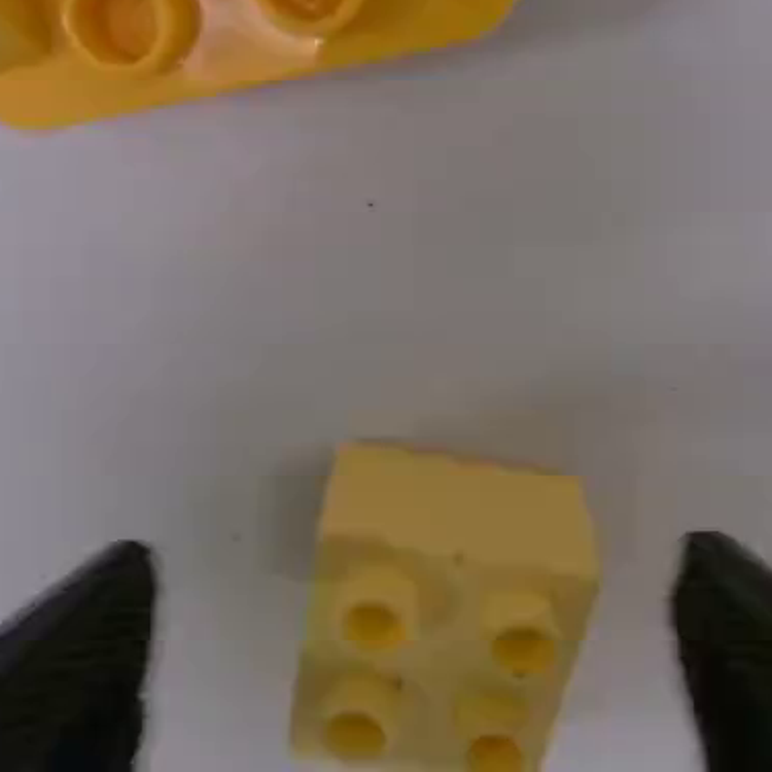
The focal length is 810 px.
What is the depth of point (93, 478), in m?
0.110
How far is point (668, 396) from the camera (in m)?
0.103
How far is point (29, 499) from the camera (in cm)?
11.2
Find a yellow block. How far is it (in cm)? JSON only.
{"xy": [451, 507], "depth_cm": 9.5}
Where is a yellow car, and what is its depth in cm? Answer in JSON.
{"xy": [239, 44], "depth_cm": 6.8}
